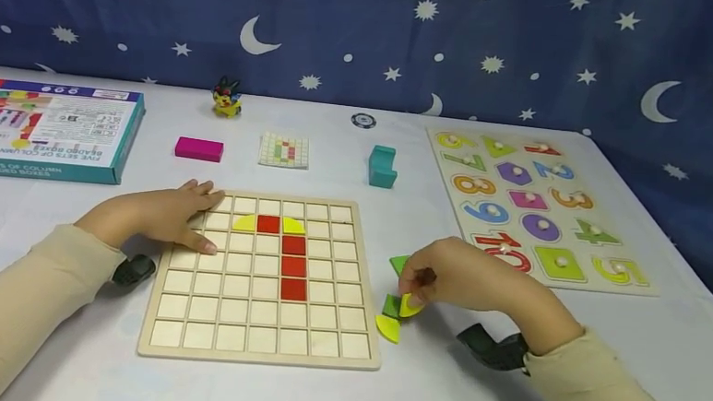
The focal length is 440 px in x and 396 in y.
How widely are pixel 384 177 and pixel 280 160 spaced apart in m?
0.143

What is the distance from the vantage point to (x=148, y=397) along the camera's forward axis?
1.154 feet

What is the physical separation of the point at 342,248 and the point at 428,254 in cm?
12.0

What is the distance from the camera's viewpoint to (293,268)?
1.560ft

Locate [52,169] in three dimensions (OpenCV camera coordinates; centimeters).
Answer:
(-35.0, -3.8, 45.7)

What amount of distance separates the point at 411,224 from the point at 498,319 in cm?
15.6

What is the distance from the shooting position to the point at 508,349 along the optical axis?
0.407m

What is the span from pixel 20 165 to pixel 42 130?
2.35 inches

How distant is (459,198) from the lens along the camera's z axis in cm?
62.7

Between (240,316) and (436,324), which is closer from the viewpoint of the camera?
(240,316)

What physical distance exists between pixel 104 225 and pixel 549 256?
0.504m

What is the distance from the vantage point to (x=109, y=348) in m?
0.367

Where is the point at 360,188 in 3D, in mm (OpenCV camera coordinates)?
(3, -18, 592)

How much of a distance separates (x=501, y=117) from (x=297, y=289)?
0.527 m

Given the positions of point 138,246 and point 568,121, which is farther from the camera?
point 568,121

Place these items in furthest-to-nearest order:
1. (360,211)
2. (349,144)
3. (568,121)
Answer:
1. (568,121)
2. (349,144)
3. (360,211)

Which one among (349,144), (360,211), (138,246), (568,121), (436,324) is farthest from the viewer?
(568,121)

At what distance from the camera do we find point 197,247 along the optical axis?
44.8cm

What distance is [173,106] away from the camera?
622mm

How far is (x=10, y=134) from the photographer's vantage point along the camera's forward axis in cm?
45.8

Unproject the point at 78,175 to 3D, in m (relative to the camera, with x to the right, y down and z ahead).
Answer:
(-0.322, -0.032, 0.466)

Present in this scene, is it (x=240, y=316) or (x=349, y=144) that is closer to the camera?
(x=240, y=316)

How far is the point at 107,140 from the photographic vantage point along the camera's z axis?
493mm
